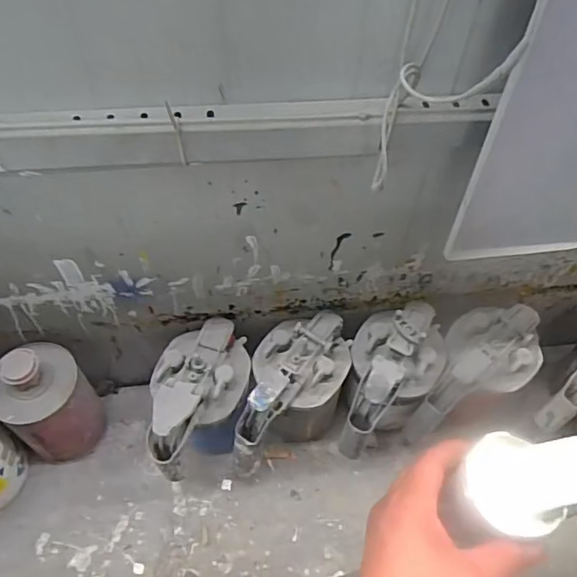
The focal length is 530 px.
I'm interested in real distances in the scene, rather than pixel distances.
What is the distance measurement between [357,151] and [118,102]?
0.632 ft

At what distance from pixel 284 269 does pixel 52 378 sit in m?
0.287

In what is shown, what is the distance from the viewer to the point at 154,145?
1.298ft

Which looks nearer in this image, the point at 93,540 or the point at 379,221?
the point at 379,221

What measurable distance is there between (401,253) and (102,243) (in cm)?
32.2

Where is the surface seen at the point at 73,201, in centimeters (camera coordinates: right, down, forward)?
(-18.8, -7.6, 46.1)

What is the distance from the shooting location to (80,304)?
0.599 m

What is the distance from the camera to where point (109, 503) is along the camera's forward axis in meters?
0.669

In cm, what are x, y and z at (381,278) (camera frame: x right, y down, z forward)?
(11.3, -1.2, 63.5)

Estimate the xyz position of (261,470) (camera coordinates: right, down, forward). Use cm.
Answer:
(-3.6, 24.0, 69.4)

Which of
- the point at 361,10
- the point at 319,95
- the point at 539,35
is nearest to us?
the point at 539,35

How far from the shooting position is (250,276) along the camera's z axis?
0.598 metres

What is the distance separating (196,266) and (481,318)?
35.2cm

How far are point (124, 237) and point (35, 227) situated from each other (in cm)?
7.9

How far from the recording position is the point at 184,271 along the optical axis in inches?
22.74

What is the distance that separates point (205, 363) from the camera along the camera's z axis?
1.963 feet

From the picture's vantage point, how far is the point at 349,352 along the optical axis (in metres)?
0.651

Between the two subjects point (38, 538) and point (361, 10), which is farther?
point (38, 538)

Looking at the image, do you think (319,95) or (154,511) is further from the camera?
(154,511)

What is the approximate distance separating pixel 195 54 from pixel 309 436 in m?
0.497

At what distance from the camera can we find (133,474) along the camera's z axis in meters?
0.687

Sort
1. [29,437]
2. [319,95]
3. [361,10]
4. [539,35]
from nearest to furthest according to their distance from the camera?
[539,35], [361,10], [319,95], [29,437]

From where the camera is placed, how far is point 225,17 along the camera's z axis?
0.364 metres
